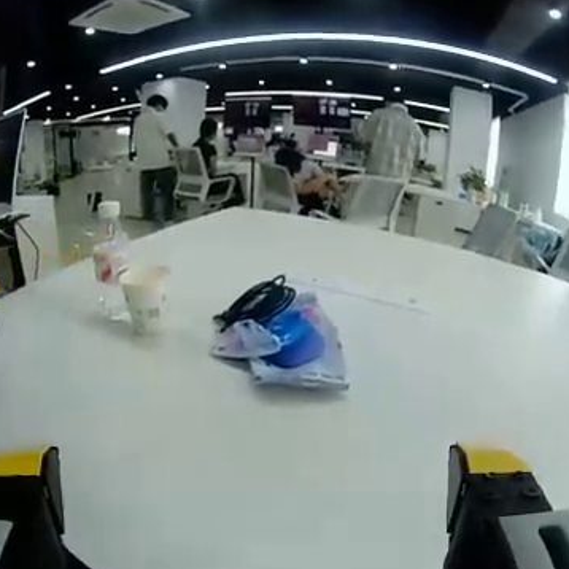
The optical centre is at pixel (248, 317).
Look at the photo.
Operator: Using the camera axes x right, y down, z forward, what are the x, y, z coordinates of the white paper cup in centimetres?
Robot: (-14.1, -2.7, 41.2)
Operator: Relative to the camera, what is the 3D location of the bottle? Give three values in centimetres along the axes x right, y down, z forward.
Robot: (-20.0, -7.9, 43.9)
